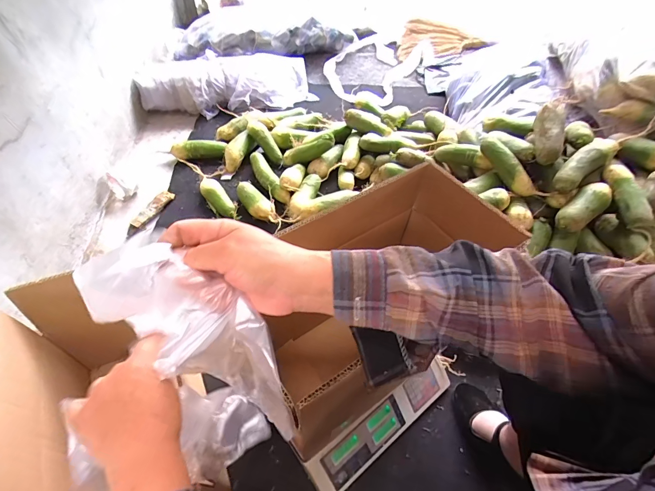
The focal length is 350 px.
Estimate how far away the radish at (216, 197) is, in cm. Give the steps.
Opposite edges: (203, 178), (234, 218)
Actual span: about 14.9 cm
Apparent span = sqrt((234 - 203)^2 + (218 - 178)^2) = 51 px
Distance = focal length * actual span / apparent span = 350 * 14.9 / 51 = 102.3 cm
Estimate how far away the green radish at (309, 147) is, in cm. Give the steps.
Opposite edges: (283, 163), (334, 139)
Actual span: about 17.5 cm
Apparent span = sqrt((334 - 283)^2 + (163 - 139)^2) = 56 px
Distance = focal length * actual span / apparent span = 350 * 17.5 / 56 = 109.4 cm
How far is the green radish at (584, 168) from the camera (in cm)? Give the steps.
Opposite edges: (553, 190), (614, 139)
Actual span: about 18.5 cm
Apparent span = sqrt((614 - 553)^2 + (190 - 139)^2) = 80 px
Distance = focal length * actual span / apparent span = 350 * 18.5 / 80 = 80.9 cm
